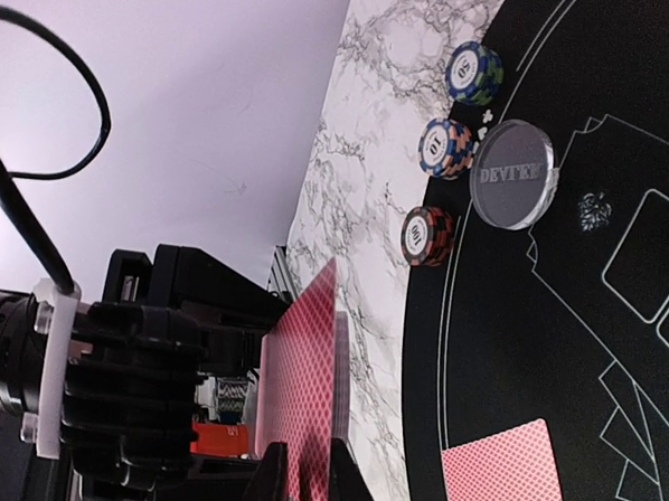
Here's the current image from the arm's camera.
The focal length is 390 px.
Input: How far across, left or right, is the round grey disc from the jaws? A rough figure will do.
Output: 111 millimetres to the right
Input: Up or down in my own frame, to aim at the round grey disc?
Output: up
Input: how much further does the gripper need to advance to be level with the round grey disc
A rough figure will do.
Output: 121 millimetres
